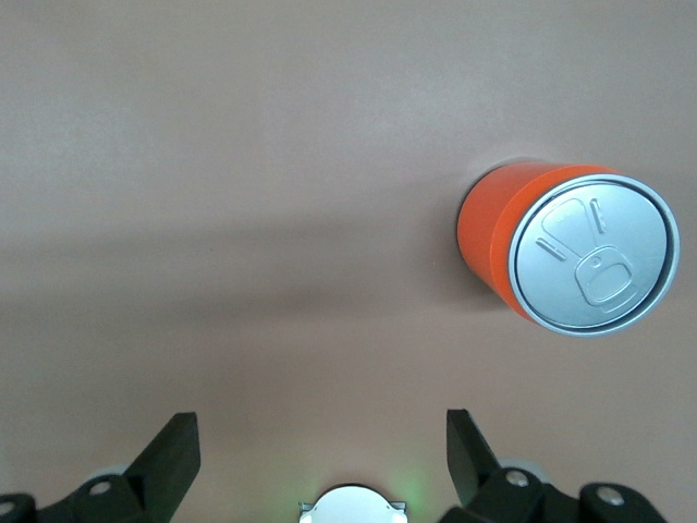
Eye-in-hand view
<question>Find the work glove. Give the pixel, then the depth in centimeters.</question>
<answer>I can't answer that: there isn't a work glove in the photo.</answer>
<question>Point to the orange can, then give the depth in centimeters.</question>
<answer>(511, 233), 41.5 centimetres</answer>
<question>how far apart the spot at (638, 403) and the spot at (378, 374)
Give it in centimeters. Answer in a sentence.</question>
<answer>In the real scene, the spot at (638, 403) and the spot at (378, 374) are separated by 41.6 centimetres, point to point.</answer>
